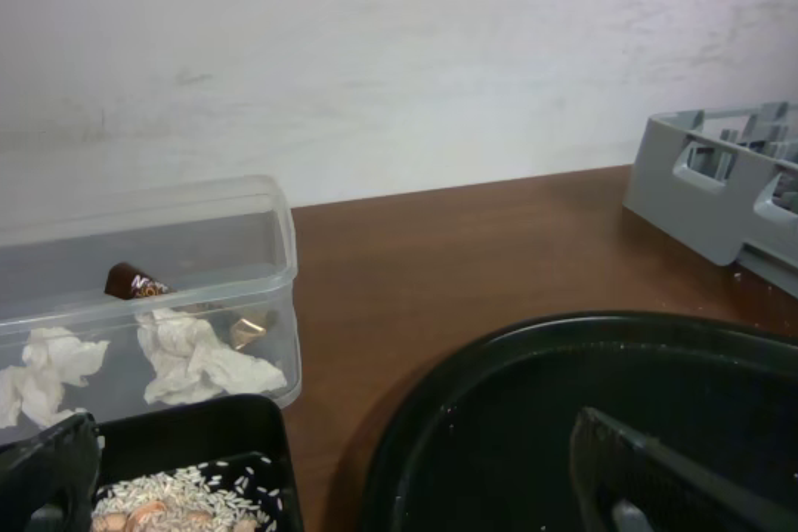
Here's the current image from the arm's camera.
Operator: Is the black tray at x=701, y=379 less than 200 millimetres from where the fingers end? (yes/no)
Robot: No.
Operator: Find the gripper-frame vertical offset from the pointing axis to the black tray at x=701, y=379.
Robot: Down 139 millimetres.
